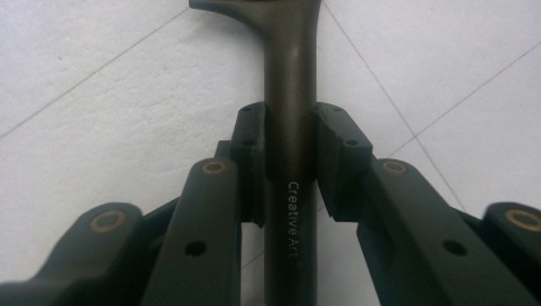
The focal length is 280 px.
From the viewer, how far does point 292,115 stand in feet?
0.294

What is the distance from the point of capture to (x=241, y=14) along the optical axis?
92 mm

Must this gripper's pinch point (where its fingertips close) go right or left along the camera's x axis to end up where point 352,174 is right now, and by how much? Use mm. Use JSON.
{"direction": "right", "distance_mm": 19}

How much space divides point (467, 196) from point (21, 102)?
0.180 meters

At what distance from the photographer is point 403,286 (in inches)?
2.31

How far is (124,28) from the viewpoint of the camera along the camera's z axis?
10.3 cm

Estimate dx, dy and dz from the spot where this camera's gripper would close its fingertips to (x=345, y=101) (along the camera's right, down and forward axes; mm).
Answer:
(25, -16, 2)

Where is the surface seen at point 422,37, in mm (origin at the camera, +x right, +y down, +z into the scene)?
(62, -47, 112)

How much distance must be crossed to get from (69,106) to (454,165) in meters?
0.154

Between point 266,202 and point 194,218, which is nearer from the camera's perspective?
point 194,218

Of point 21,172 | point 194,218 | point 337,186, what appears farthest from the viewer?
point 21,172

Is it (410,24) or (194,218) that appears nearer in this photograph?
(194,218)

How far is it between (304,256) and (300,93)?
5.3 centimetres

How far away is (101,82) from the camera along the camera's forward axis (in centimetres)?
10.3

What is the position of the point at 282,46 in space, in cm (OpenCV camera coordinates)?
(0.4, -3.4, 8.9)

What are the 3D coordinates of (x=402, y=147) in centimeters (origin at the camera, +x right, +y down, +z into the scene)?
(5.4, -0.2, 11.3)

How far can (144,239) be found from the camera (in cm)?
6.5

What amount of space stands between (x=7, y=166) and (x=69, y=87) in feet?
0.121

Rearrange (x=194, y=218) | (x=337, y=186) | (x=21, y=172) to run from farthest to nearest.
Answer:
(x=21, y=172) > (x=337, y=186) > (x=194, y=218)

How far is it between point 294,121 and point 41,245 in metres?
0.105

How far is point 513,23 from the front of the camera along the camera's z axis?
0.114 m

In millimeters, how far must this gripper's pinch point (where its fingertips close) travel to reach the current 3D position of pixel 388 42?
58

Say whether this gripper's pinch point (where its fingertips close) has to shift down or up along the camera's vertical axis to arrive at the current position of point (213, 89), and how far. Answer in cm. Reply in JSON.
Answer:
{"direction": "up", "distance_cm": 2.0}

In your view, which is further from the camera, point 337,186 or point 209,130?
point 209,130

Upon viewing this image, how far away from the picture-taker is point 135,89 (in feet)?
0.342

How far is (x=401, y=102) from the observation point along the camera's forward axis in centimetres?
11.2

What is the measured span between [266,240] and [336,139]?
0.137 ft
